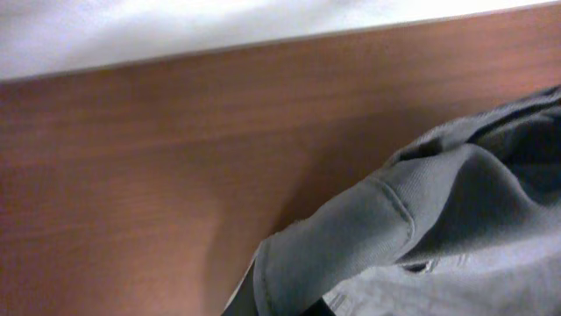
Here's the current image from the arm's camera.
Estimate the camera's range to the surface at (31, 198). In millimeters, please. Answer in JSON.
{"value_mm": 414}
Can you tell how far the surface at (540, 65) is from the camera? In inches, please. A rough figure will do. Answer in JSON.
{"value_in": 18}
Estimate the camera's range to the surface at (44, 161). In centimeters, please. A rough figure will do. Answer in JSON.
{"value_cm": 43}
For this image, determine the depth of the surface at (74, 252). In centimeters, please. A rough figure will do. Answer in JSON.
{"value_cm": 40}
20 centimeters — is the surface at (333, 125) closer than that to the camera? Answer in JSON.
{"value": false}
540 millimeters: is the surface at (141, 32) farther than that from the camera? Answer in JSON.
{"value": false}
